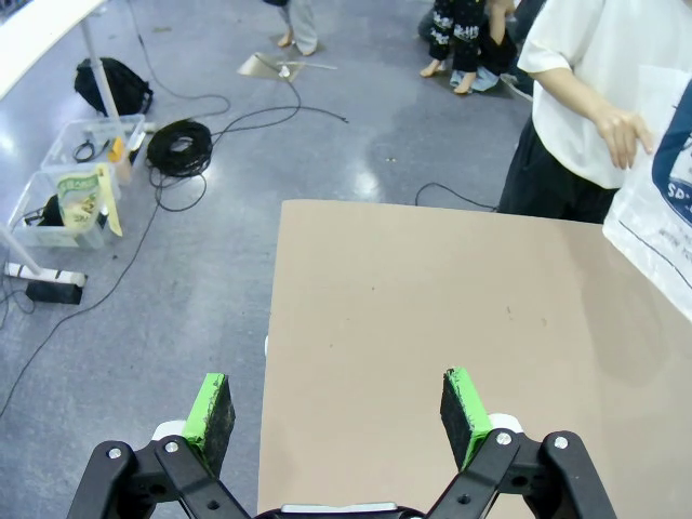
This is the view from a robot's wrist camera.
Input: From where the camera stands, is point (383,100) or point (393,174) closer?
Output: point (393,174)
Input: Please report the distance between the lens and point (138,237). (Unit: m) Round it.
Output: 1.6
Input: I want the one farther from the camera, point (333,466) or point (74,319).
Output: point (74,319)
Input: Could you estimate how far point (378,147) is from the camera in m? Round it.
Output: 1.9
